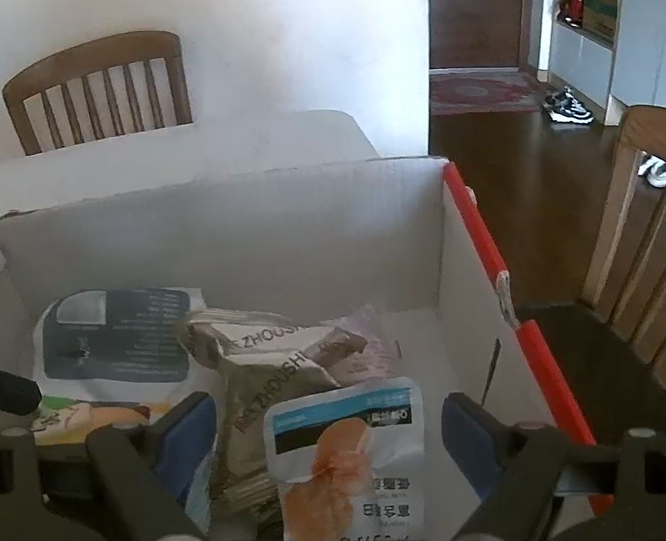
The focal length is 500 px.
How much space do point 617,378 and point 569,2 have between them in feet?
8.17

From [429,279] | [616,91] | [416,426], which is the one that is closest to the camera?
[416,426]

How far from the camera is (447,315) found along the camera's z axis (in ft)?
0.99

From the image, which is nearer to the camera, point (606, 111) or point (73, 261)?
point (73, 261)

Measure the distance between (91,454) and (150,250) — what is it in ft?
0.72

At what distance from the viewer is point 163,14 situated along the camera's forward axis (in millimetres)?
1066

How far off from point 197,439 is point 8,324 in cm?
22.8

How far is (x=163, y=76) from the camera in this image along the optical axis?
1127mm

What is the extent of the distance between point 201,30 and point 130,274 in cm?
102.4

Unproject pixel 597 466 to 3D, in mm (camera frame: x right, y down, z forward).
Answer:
(49, 36, 80)

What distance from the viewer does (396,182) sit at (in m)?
0.27

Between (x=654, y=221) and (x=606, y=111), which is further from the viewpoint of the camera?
(x=606, y=111)

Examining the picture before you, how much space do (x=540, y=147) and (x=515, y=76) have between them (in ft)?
3.05

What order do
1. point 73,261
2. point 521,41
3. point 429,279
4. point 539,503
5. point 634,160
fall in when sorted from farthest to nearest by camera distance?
point 521,41
point 634,160
point 429,279
point 73,261
point 539,503

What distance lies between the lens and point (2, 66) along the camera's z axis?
105.4cm

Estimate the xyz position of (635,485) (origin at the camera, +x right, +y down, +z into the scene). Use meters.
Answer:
(0.048, 0.033, 0.065)

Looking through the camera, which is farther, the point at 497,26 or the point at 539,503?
the point at 497,26

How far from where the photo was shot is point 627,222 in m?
1.66

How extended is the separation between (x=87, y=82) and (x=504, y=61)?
257.3 cm

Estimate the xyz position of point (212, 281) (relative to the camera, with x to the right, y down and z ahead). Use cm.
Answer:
(-7.2, 0.6, 30.2)

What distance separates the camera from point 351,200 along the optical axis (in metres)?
0.28

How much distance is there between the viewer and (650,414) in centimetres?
58.4

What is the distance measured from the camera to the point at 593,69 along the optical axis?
2259mm
